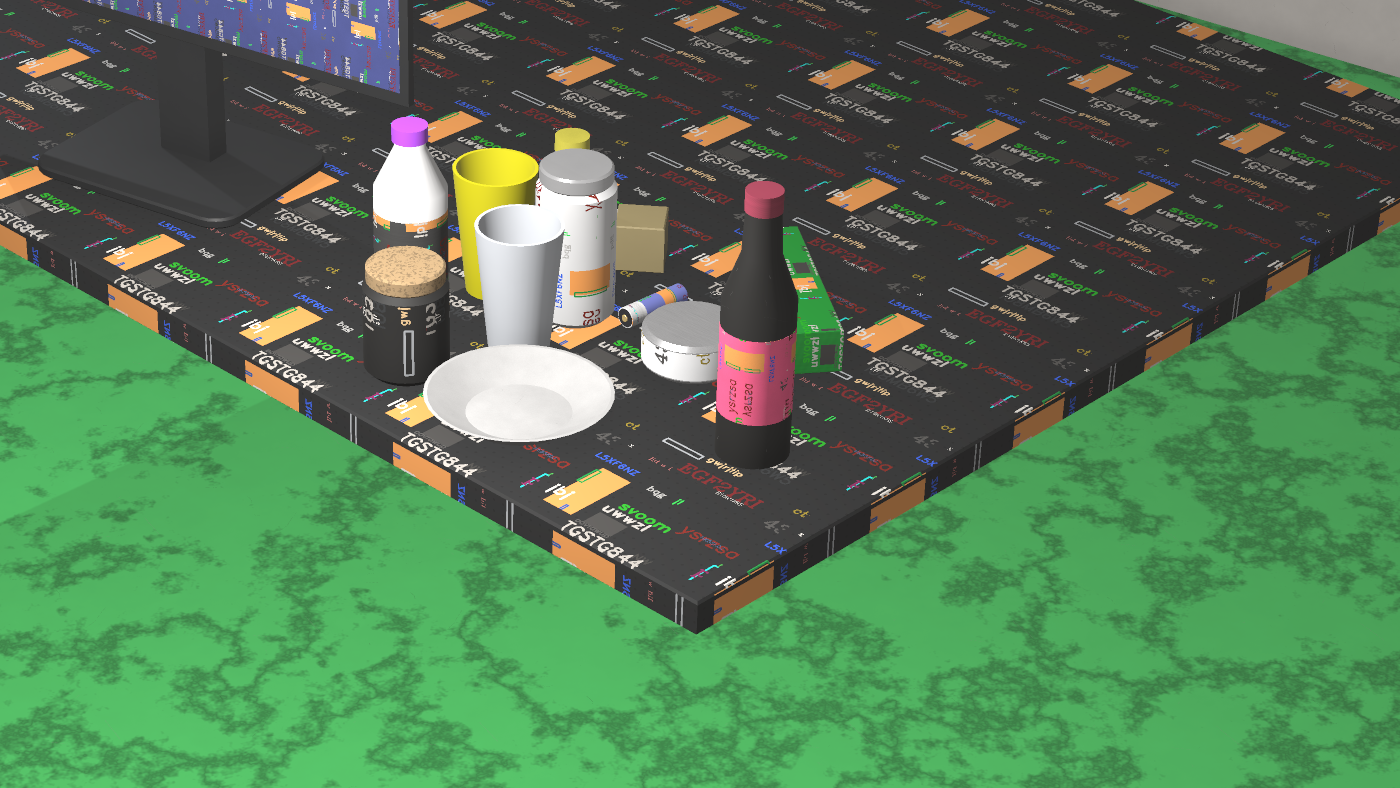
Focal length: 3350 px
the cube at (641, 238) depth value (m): 2.88
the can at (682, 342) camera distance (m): 2.73
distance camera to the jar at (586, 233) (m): 2.76
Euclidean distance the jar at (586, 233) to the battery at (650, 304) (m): 0.10
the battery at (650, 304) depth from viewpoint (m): 2.82
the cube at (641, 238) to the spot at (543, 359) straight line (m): 0.20
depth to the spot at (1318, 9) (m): 4.99
